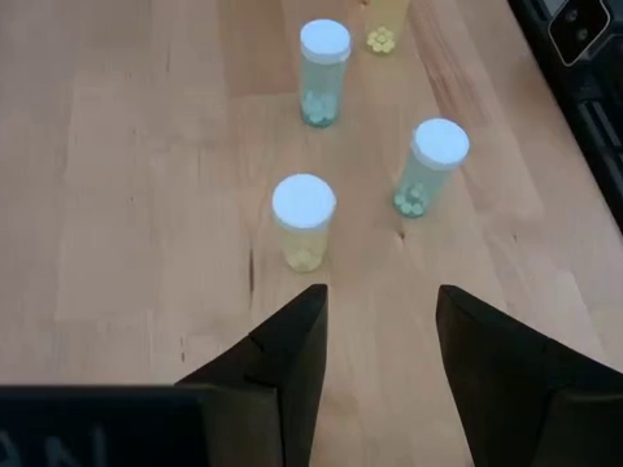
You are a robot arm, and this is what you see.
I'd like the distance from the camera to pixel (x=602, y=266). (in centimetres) 25.3 centimetres
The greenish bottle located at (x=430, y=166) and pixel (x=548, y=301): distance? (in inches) 4.6 inches
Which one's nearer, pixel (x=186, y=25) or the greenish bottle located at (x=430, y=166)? The greenish bottle located at (x=430, y=166)
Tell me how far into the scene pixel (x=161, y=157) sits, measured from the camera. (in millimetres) 269 millimetres
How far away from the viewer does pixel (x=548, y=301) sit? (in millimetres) 240 millimetres
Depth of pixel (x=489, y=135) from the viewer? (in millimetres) 294 millimetres
